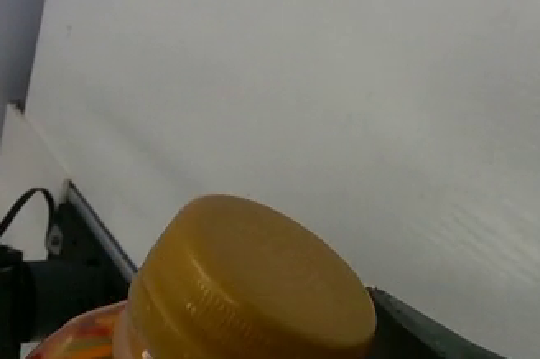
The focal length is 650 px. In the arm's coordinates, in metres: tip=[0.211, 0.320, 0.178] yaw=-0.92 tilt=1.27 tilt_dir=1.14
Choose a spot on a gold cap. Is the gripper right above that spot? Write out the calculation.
Gold cap: at (249, 292)
Spot straight below the gripper: (534, 302)
Offset right in the image ≈ 0.048 m (measured parallel to the ground, though from here the point appears left of the landing spot)
Offset up in the image ≈ 0.002 m
Image right, in the arm's axes = (cos(yaw), sin(yaw)) = (cos(-0.92), sin(-0.92)) = (0.606, -0.796)
Image up, in the arm's axes = (-sin(yaw), cos(yaw)) = (0.796, 0.606)
Move = offset right · image right + offset up · image up = 0.048 · (0.606, -0.796) + 0.002 · (0.796, 0.606) = (0.031, -0.037) m
Goal = tip + move = (0.211, 0.320) + (0.031, -0.037) = (0.242, 0.283) m
Length of the move = √(0.031² + (-0.037)²) = 0.048 m
Lined up (within 0.02 m)? 0.048 ≥ 0.02, so no
